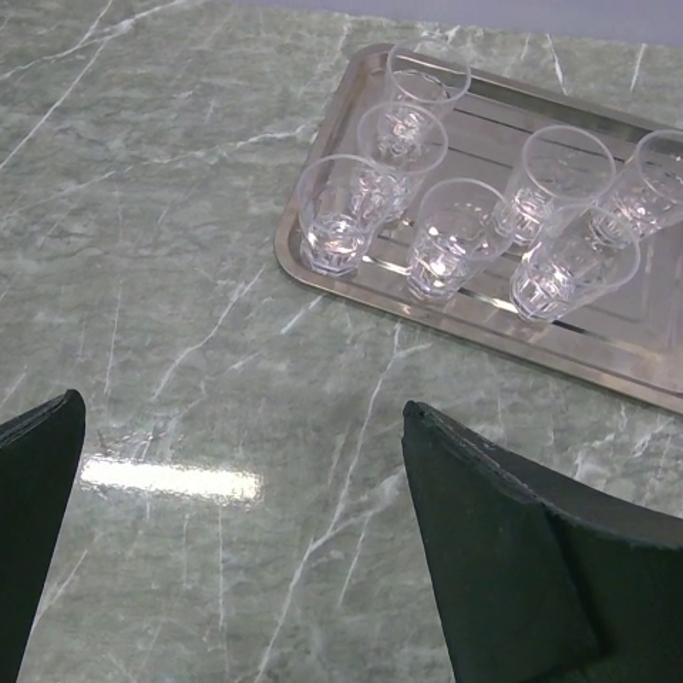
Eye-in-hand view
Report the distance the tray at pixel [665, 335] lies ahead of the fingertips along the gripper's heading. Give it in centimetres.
Projected onto the approach axis, the distance from the fingertips to the tray at pixel [665, 335] comes to 19.1cm.
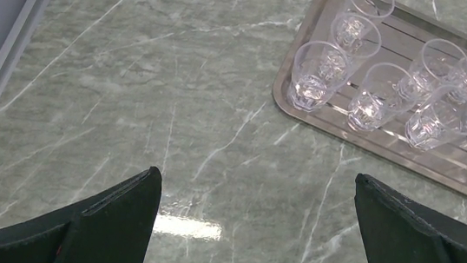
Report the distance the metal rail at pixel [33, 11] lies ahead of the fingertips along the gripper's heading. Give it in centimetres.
Projected onto the approach axis, the distance from the fingertips to the metal rail at pixel [33, 11] comes to 30.8cm.
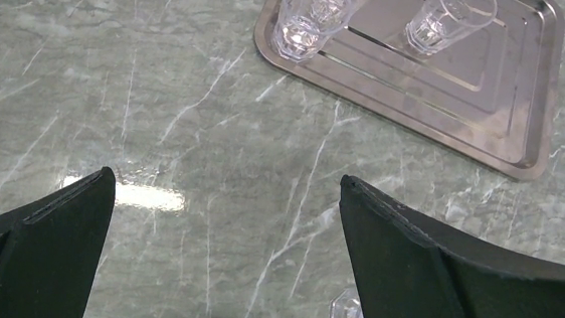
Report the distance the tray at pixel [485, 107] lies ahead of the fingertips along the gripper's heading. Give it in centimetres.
Projected onto the approach axis, the distance from the fingertips to the tray at pixel [485, 107] comes to 22.7cm.
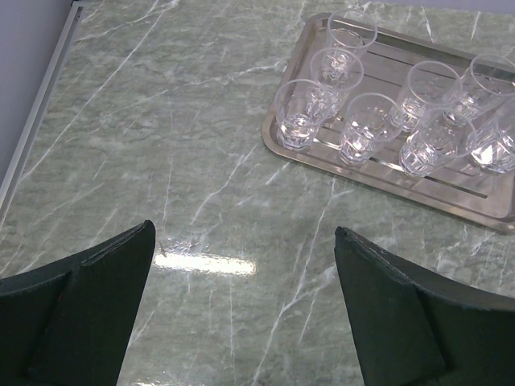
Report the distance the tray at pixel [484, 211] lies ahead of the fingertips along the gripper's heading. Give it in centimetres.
Projected onto the approach axis, the distance from the fingertips to the tray at pixel [484, 211] comes to 15.3cm.
